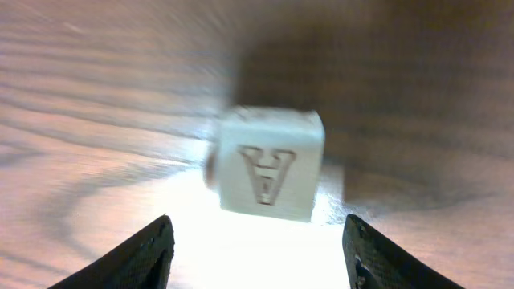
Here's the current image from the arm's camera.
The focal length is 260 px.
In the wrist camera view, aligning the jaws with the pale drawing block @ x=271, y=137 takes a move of 0.2 inches right and 1.7 inches up.
